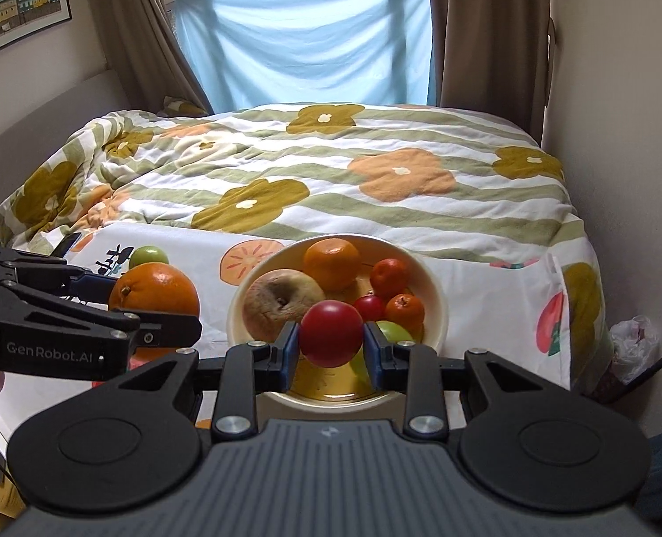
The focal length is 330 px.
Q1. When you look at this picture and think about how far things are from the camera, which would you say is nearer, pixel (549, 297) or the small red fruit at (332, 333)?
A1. The small red fruit at (332, 333).

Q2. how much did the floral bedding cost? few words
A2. Can't tell from the photo.

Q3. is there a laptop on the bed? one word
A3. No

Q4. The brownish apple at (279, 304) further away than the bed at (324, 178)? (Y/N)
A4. N.

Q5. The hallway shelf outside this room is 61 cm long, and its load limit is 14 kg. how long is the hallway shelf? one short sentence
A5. The hallway shelf is 61 cm long.

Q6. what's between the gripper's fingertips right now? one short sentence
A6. A round, shiny red fruit is between the fingertips.

